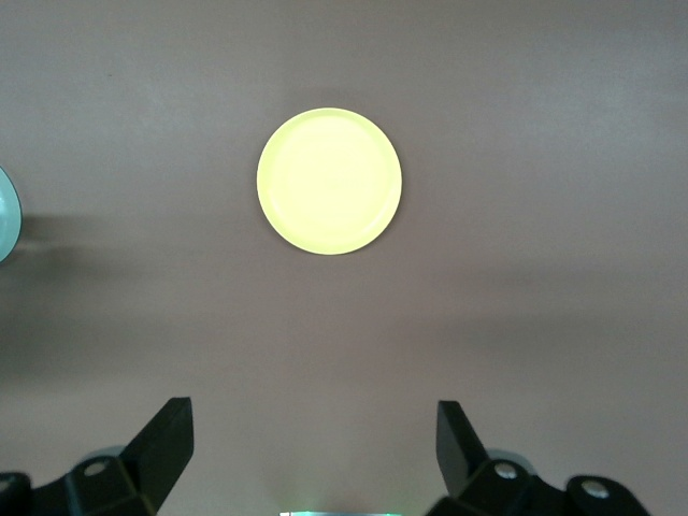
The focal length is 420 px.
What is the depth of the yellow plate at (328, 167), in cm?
53.2
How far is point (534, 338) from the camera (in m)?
0.575
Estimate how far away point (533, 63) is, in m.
0.511
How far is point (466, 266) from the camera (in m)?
0.561
